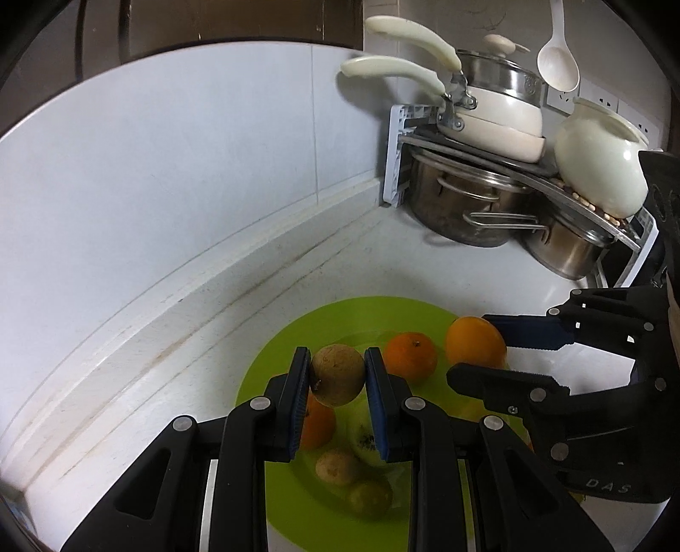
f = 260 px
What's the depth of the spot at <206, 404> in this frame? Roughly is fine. Its depth is about 7 inches.
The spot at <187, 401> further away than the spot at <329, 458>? yes
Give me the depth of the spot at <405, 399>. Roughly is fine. 3 inches, roughly.
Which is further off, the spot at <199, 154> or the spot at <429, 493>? The spot at <199, 154>, by depth.
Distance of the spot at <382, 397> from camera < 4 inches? yes
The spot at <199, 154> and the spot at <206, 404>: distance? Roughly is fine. About 8 inches apart.
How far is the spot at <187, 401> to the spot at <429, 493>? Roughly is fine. Close to 8 inches.
